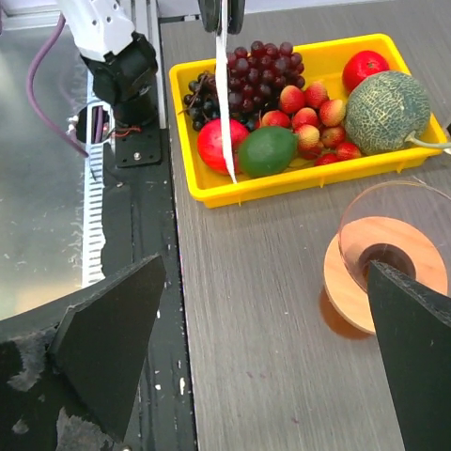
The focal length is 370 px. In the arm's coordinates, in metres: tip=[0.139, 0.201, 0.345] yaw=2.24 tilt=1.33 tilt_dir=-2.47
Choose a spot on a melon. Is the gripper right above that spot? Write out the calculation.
Melon: at (388, 112)
Where the gripper would land: (261, 361)
Offset right in the image ≈ 0.160 m
Offset up in the image ≈ 0.296 m
Image right, in the arm's axes = (cos(yaw), sin(yaw)) = (cos(2.24), sin(2.24)) = (-0.620, 0.784)
Image up, in the arm's axes = (-sin(yaw), cos(yaw)) = (-0.784, -0.620)
Move = offset right × image right + offset up × image up = 0.160 × (-0.620, 0.784) + 0.296 × (-0.784, -0.620) = (-0.331, -0.058) m
Goal = tip + move = (0.139, 0.201) + (-0.331, -0.058) = (-0.192, 0.143) m
Distance to move = √((-0.331)² + (-0.058)²) = 0.336 m
Lined up (within 0.02 m)? 0.336 ≥ 0.02, so no
